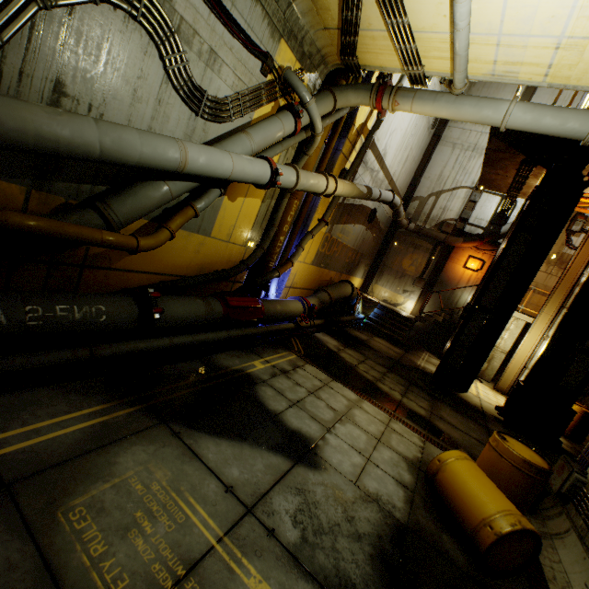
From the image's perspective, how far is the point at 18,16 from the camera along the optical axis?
328 cm

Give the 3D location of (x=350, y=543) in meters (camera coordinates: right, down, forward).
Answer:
(0.60, 2.70, 3.20)

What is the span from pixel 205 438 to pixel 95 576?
1.68m

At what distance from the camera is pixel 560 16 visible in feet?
14.0

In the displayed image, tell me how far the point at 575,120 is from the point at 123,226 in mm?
8272

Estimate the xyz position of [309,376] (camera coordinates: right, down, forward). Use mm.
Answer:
(347, 1882, 6730)

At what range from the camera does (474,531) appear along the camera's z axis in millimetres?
3547

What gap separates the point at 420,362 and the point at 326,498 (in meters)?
10.2

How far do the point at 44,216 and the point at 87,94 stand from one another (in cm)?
182

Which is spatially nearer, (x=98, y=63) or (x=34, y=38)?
(x=34, y=38)

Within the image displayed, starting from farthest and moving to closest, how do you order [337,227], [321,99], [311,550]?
1. [337,227]
2. [321,99]
3. [311,550]

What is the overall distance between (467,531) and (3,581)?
4.51 meters

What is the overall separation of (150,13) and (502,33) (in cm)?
558

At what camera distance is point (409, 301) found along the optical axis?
17.9m

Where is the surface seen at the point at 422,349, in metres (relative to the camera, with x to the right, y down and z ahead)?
(6.77, 2.89, 15.52)

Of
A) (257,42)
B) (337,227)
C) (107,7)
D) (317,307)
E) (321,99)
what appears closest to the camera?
(107,7)

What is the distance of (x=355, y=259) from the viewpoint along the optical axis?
1608 centimetres

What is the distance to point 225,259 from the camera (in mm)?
7770

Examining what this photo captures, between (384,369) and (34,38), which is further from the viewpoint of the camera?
(384,369)

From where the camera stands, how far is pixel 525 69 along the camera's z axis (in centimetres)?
537

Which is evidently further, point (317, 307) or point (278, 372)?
point (317, 307)

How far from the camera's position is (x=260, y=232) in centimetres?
847

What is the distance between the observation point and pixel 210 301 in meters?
6.43
